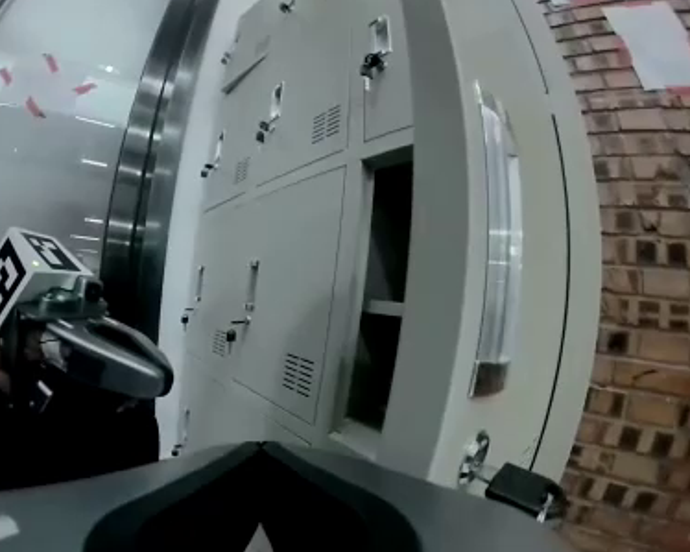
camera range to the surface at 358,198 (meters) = 0.442
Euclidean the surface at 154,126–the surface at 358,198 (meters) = 0.959
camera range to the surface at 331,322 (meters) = 0.436
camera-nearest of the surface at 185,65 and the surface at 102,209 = surface at 102,209
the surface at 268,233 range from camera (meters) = 0.578
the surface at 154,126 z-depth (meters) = 0.861
